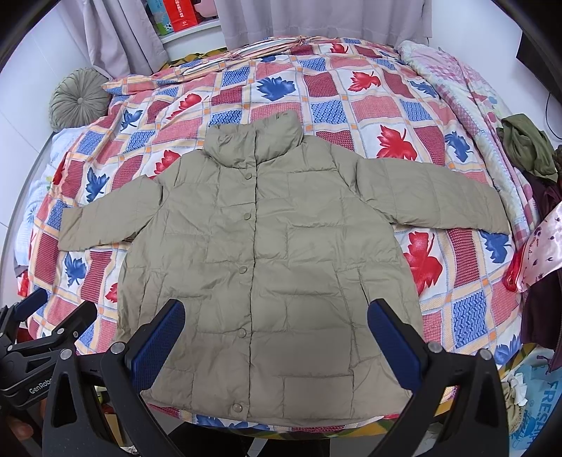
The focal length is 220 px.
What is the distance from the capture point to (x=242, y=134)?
1.473 feet

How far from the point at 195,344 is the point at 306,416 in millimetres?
208

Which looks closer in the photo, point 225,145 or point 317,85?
point 225,145

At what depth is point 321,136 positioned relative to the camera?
483mm

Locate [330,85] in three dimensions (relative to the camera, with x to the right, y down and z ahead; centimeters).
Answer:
(17.1, -48.3, 53.5)

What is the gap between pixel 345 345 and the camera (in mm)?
279

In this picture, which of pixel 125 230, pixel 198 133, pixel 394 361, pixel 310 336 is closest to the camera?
pixel 394 361

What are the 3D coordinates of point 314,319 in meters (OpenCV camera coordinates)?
(0.059, 0.118, 0.304)

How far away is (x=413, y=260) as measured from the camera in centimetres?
33.2

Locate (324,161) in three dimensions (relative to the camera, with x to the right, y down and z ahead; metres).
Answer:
(0.099, -0.160, 0.414)

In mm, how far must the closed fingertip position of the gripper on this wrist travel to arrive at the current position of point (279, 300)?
203

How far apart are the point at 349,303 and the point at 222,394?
24.2 centimetres

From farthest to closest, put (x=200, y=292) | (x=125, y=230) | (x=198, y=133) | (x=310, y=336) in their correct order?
1. (x=198, y=133)
2. (x=125, y=230)
3. (x=200, y=292)
4. (x=310, y=336)

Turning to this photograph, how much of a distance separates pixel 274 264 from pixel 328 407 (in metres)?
0.246

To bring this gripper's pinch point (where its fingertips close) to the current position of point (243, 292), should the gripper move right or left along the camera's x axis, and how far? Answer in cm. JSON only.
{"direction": "left", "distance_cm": 5.2}

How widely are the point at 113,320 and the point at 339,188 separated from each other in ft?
1.847

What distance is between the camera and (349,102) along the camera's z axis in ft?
1.666

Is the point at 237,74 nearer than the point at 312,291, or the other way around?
the point at 312,291

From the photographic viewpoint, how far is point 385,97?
0.479 metres

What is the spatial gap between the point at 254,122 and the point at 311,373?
0.540 metres

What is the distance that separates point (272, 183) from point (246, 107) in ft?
1.009

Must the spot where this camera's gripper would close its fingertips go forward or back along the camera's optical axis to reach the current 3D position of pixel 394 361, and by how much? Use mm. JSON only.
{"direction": "back", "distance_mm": 56}

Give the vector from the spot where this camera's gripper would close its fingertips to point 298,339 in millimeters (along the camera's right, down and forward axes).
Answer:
(33, 109, 165)

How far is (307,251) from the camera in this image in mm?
355

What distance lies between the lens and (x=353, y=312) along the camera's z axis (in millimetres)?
302

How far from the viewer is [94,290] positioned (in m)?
0.394

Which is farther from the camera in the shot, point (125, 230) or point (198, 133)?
point (198, 133)
